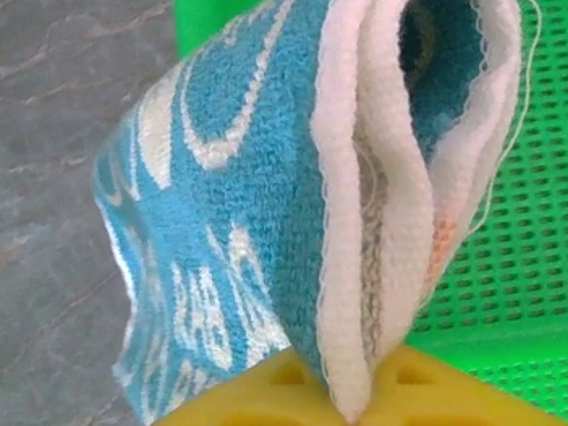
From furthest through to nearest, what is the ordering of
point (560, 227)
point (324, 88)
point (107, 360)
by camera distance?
point (107, 360)
point (560, 227)
point (324, 88)

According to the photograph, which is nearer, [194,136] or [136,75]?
[194,136]

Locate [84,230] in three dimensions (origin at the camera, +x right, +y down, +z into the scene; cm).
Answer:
(-10.4, 0.8, 35.0)

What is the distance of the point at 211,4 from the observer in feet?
0.82

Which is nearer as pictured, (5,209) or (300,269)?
(300,269)

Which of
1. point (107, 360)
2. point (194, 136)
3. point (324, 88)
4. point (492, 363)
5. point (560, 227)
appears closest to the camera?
point (324, 88)

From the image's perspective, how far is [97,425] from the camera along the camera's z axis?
0.34 meters

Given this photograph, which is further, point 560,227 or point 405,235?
point 560,227

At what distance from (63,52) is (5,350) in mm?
159

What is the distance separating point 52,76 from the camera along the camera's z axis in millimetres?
356

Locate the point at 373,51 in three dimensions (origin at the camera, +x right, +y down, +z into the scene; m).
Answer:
(0.011, -0.019, 0.073)

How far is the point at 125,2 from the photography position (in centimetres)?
35.3

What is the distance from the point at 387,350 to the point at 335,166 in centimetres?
2.5

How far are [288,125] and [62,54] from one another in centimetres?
31.1

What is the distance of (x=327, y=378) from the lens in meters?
0.08

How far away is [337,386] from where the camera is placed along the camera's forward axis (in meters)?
0.08

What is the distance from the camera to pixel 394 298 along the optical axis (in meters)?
0.08

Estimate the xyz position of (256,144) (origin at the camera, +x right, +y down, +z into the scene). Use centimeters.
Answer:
(-0.4, -1.0, 8.9)

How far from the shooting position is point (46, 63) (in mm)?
357

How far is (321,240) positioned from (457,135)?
0.03 metres

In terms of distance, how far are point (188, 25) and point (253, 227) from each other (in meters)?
0.18

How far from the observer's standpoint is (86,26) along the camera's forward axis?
0.35m
